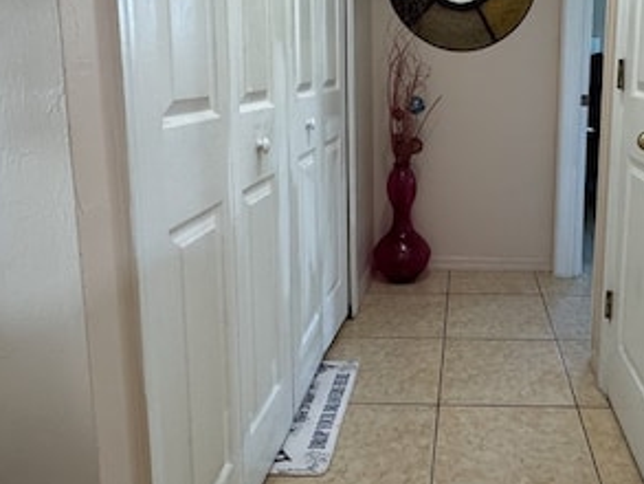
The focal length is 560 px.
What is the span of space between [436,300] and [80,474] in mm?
1926

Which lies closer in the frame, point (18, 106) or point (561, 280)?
point (18, 106)

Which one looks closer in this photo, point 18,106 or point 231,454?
point 18,106

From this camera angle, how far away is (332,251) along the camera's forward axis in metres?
2.27

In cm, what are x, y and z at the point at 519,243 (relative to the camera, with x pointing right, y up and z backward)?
(107, -1, -290)

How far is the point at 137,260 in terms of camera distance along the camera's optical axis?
0.95 m

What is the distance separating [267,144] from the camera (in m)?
1.44

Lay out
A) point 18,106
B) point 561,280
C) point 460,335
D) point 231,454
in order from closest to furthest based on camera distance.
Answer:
point 18,106, point 231,454, point 460,335, point 561,280

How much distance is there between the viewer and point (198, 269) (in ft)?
3.85

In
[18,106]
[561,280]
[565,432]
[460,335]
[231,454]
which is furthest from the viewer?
[561,280]

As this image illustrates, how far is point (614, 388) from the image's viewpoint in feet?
5.59

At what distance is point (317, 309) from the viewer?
6.84 ft

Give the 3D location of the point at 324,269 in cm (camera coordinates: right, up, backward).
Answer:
(3, -8, -214)

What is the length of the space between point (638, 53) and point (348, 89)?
1204 mm

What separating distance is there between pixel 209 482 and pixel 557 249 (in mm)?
2089

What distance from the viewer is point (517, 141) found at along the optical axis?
2.74 m

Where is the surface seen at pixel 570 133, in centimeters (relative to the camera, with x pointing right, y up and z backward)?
(123, 53, -254)

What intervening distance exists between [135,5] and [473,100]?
217cm

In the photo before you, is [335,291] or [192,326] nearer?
[192,326]

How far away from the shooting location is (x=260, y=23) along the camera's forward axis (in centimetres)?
135

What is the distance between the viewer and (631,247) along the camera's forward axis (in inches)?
58.5

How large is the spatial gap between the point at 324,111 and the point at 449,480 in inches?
47.7

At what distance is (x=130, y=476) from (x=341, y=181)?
1.49m
